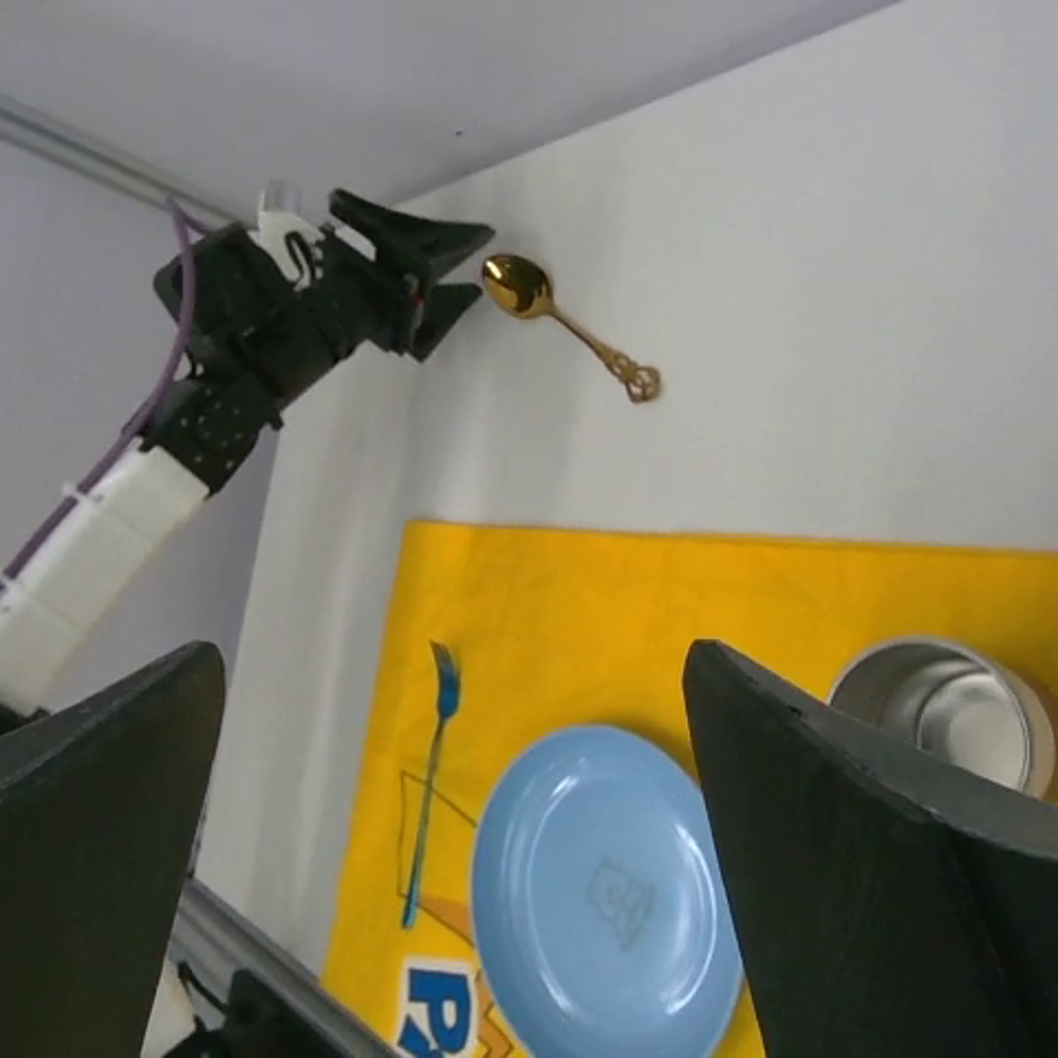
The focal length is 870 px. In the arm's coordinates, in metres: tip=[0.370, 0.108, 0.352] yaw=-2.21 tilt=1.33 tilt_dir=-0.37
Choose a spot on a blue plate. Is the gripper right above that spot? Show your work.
Blue plate: at (602, 931)
Spot straight below the gripper: (1030, 760)
Error right in the picture: about -0.240 m
Error up in the picture: about -0.085 m
Picture right, in the arm's axes = (cos(yaw), sin(yaw)) = (cos(-2.21), sin(-2.21)) = (-0.597, -0.803)
Picture up, in the arm's axes = (-sin(yaw), cos(yaw)) = (0.803, -0.597)
Move = error right * picture right + error up * picture up = -0.240 * (-0.597, -0.803) + (-0.085) * (0.803, -0.597) = (0.075, 0.243) m
Goal = tip + move = (0.370, 0.108) + (0.075, 0.243) = (0.445, 0.351) m
Distance to move = sqrt(0.075^2 + 0.243^2) = 0.254 m
Lined up (within 0.02 m)? 0.254 >= 0.02, so no
